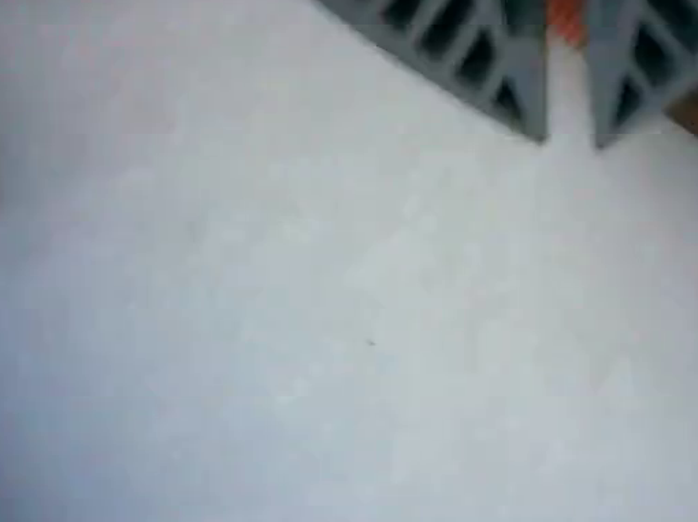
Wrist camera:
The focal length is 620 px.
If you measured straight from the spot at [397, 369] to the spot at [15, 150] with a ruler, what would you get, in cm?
I get 13.8cm.
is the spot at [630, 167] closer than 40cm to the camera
yes
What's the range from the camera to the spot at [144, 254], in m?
Looks like 0.185m.
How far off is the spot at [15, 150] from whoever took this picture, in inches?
7.8in, roughly.
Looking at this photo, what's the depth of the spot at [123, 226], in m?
Approximately 0.189m.
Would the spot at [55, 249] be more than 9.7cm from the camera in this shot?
yes
